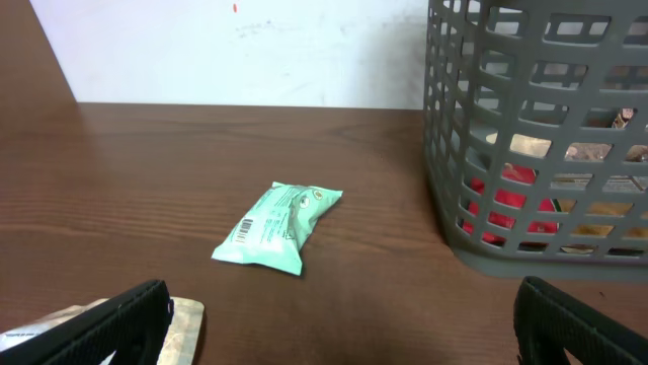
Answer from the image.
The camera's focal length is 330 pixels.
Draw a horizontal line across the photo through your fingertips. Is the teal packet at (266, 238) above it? Yes.
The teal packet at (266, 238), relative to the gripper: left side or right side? Left.
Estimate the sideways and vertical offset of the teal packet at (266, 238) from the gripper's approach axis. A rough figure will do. 5 cm to the left, then 10 cm down.
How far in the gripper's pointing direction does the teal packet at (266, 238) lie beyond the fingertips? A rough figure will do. Approx. 17 cm.
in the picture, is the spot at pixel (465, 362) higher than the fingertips No.
